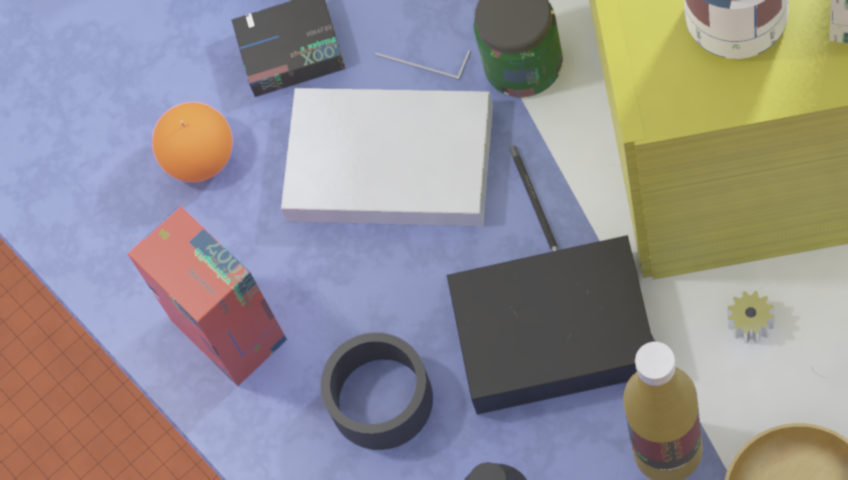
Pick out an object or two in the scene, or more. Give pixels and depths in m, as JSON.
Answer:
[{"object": "box", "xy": [287, 45], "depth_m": 2.248}]

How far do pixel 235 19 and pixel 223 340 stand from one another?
0.355m

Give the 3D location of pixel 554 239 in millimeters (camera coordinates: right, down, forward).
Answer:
(117, 0, 2162)

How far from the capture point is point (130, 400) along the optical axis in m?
3.125

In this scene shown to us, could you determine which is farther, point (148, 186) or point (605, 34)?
point (148, 186)

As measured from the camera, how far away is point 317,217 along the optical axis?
219.5 cm

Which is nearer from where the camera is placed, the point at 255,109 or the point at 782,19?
the point at 782,19

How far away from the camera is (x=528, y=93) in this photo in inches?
87.11

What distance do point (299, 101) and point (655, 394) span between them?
506mm

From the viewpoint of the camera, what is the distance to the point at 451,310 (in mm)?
2156

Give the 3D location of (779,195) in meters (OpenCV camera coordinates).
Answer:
(0.296, -0.037, 2.008)

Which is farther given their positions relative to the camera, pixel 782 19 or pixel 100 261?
pixel 100 261

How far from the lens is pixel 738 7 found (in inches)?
71.29

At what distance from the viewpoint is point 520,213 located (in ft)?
7.160

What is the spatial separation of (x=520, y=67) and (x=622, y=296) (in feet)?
0.761

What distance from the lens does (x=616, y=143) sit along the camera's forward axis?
219.6cm

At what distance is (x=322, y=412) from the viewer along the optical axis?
2.135m

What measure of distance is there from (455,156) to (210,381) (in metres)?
0.299
